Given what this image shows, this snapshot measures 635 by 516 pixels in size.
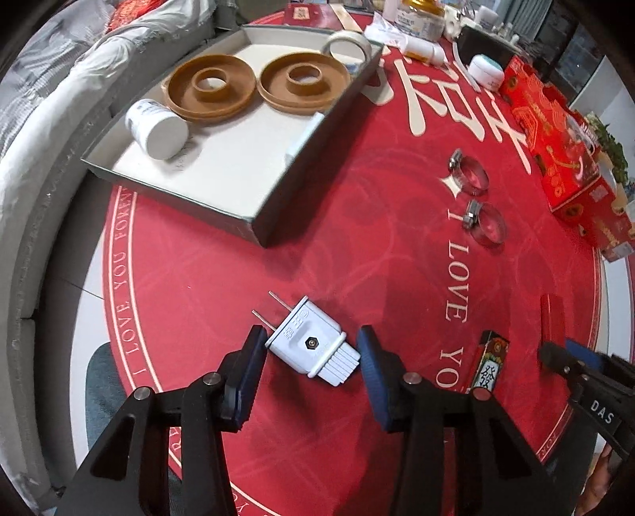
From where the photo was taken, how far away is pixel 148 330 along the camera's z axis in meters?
0.129

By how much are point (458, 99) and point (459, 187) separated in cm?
16.8

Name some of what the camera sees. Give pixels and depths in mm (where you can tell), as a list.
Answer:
- white tray (261,206): 113 mm
- tape roll (349,47)
- white jar (157,129): 129 mm
- white two-pin plug (307,341): 111 mm

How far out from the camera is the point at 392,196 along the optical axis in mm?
158

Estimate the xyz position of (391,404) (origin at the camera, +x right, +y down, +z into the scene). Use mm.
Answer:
(26, 43, 67)

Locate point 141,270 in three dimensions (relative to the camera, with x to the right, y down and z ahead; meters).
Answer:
(-0.117, -0.001, 0.139)

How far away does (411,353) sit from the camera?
0.130 metres

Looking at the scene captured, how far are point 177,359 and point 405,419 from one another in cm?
12.7

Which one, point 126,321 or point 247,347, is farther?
point 126,321

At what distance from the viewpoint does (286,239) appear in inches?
5.79

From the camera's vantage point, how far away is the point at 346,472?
0.109 metres

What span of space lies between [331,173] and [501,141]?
227 mm

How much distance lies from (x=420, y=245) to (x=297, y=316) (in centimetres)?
9.5

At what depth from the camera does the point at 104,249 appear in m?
0.143

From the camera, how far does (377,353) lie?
9.4 cm

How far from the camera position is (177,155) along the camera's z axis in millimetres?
161

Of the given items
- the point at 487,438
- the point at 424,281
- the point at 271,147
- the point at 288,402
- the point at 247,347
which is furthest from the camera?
the point at 271,147
